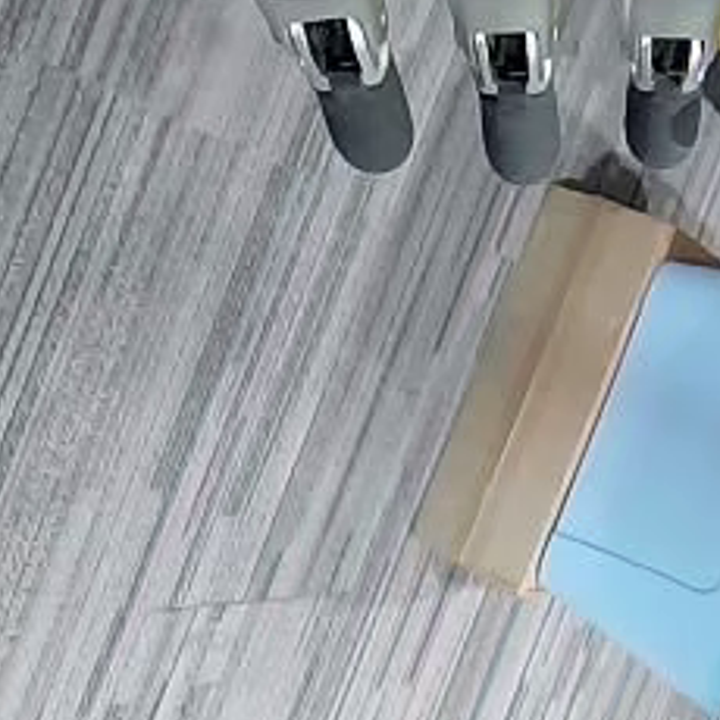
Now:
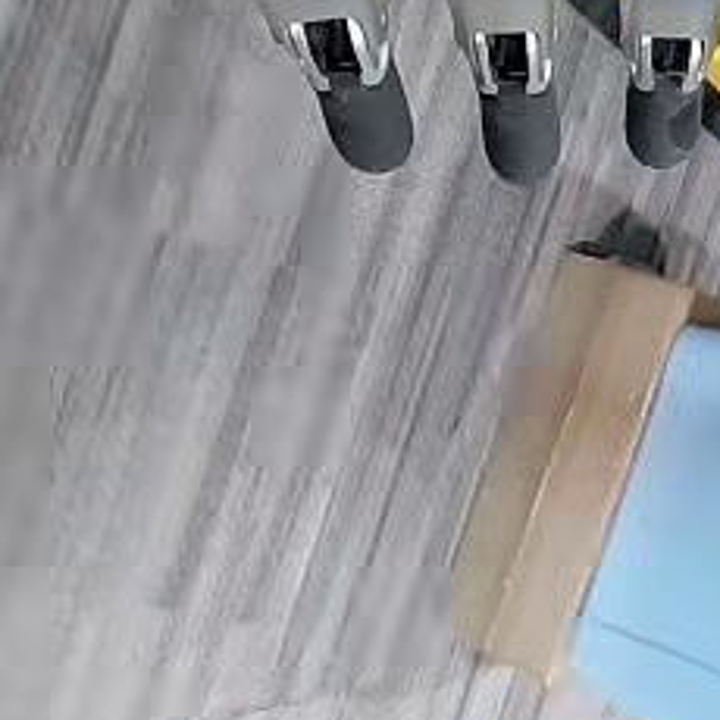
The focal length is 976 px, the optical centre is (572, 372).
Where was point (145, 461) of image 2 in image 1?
[145, 343]
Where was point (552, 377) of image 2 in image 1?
[534, 303]
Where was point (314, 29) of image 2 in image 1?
on the gripper
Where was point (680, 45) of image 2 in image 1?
on the gripper
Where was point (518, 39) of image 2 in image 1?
on the gripper
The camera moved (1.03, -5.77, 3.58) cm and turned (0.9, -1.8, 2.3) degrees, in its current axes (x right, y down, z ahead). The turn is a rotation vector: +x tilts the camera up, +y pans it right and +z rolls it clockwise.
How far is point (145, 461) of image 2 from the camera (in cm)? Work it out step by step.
In image 1: (145, 343)
Lens distortion: small
With the camera's turn undone = (145, 343) rotated by (-0.9, 1.8, -2.3) degrees = (181, 375)
Parallax in y = 375 - 461 = -86 px
Pixels from centre = 375 - 372 = 3 px
Depth = (focal length * move down - pixels from centre * move ahead) / parallax = (976 * (-5.77) - 3 * 3.58) / (-86) = (-5631.52 - 10.74) / (-86) = -5642.26 / (-86) = 65.6 cm
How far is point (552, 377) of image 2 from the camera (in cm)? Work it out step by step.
In image 1: (534, 303)
Lens distortion: small
With the camera's turn undone = (534, 303) rotated by (-0.9, 1.8, -2.3) degrees = (562, 319)
Parallax in y = 319 - 377 = -58 px
Pixels from centre = 319 - 372 = -53 px
Depth = (focal length * move down - pixels from centre * move ahead) / parallax = (976 * (-5.77) - (-53) * 3.58) / (-58) = (-5631.52 - (-189.74)) / (-58) = -5441.78 / (-58) = 93.8 cm
